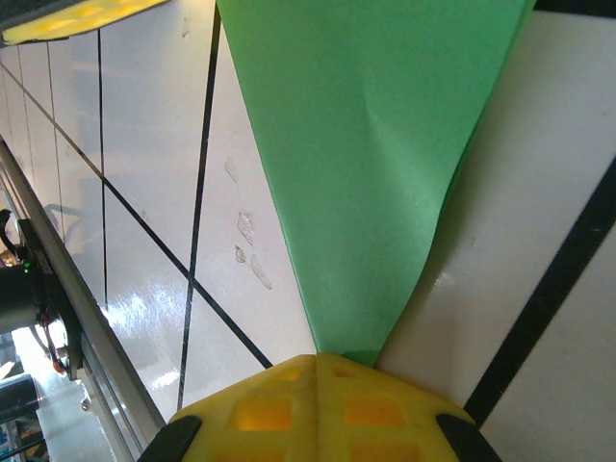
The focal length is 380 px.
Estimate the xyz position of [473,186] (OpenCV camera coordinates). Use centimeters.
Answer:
(2.7, -0.8, 6.1)

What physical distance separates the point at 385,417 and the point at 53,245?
0.38m

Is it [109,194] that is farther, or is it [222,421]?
[109,194]

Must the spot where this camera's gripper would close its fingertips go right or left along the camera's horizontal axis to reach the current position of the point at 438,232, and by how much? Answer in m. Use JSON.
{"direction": "right", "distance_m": 0.021}

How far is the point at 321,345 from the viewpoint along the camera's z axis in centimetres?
9.4

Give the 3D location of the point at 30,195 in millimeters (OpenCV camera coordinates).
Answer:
(-301, -43, 409)

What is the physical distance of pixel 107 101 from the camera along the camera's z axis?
17.7 cm

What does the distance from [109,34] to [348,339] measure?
16.3 centimetres

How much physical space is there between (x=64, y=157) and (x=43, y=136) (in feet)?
0.20

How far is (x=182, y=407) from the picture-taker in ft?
0.57

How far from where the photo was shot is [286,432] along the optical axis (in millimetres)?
60

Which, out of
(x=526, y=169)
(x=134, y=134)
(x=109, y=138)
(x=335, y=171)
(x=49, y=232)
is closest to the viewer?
(x=526, y=169)

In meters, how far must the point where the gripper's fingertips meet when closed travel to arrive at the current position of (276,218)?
0.04

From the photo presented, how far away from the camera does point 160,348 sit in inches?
7.18

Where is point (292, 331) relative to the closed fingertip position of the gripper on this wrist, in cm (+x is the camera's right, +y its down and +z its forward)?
(-0.6, -0.8, 1.0)

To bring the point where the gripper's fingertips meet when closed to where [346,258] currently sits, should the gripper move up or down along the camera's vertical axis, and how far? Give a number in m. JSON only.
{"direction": "up", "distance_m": 0.029}

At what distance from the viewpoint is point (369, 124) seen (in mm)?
71

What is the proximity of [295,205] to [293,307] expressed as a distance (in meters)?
0.03

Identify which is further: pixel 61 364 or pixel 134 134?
pixel 61 364

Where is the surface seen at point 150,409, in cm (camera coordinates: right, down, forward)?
(-9.8, 10.9, 23.6)

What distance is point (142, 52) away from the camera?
5.54 inches

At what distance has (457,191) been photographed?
0.208 feet

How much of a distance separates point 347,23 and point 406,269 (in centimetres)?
4.7

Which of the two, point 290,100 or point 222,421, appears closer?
point 222,421

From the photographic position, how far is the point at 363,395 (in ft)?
0.23

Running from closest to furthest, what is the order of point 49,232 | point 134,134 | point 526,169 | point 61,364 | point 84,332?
point 526,169 → point 134,134 → point 84,332 → point 61,364 → point 49,232
